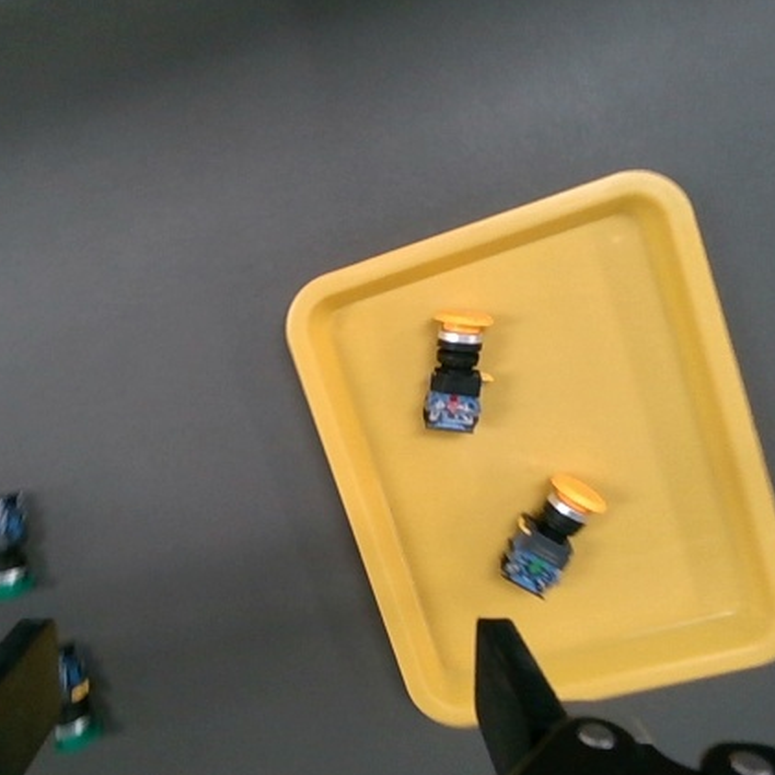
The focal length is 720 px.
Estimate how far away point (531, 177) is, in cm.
46.9
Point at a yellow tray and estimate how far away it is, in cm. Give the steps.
Position in the image: (615, 391)
Edges: (473, 224), (628, 690)
Span in pixels = √((628 - 473)² + (690 - 224)²) = 491 px
Physical span ≈ 33.4 cm
Distance = focal length × physical span / span in pixels = 720 × 33.4 / 491 = 49.0 cm
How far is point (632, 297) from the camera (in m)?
0.468
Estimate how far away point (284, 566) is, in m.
0.543
